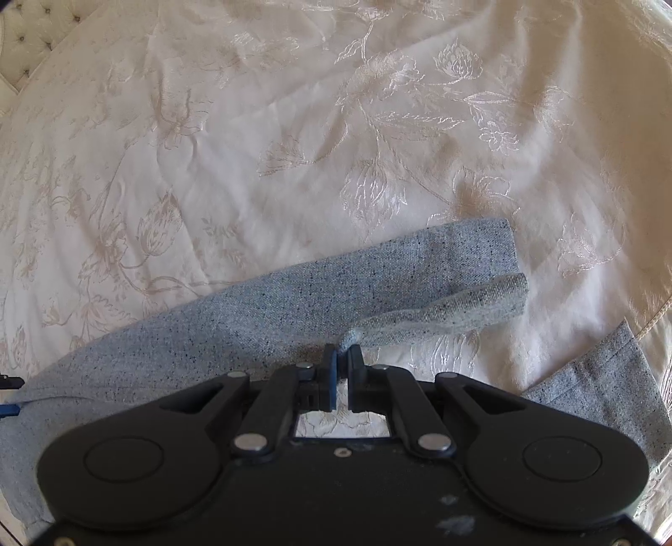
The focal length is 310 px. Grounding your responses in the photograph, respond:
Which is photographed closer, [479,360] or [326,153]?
[479,360]

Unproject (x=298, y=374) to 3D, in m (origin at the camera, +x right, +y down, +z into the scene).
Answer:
(-0.014, 0.030, 0.095)

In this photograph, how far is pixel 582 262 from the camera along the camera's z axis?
0.553 feet

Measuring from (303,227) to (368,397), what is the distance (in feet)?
0.450

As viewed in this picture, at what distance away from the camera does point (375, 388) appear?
96 millimetres

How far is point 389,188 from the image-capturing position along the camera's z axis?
0.205 m

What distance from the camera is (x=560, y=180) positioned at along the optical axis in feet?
0.594

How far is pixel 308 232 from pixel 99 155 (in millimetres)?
314

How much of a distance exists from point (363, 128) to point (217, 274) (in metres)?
0.152

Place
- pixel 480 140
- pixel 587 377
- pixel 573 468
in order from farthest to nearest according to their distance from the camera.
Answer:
pixel 480 140, pixel 587 377, pixel 573 468

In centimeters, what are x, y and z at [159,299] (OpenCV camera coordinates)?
(-14.0, 1.4, 20.8)

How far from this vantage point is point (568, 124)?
185mm

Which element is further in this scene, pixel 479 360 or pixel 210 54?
pixel 210 54

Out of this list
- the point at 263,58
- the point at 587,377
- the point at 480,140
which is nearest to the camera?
the point at 587,377

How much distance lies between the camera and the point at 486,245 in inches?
7.24

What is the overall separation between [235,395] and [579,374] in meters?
0.202

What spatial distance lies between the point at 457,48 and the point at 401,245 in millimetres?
212

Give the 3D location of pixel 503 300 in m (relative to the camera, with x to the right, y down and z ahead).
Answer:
(0.088, 0.011, 0.157)

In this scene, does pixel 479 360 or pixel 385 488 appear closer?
pixel 385 488

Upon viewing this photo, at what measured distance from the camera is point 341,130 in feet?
0.726

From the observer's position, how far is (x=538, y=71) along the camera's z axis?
0.648 ft

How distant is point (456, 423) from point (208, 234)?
0.678 ft

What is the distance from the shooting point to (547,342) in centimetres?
16.3
